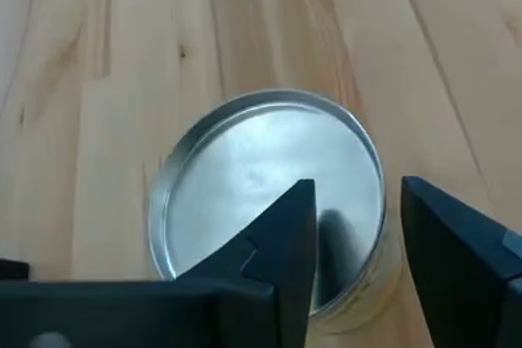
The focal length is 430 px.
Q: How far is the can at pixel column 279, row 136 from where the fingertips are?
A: about 1.5 inches
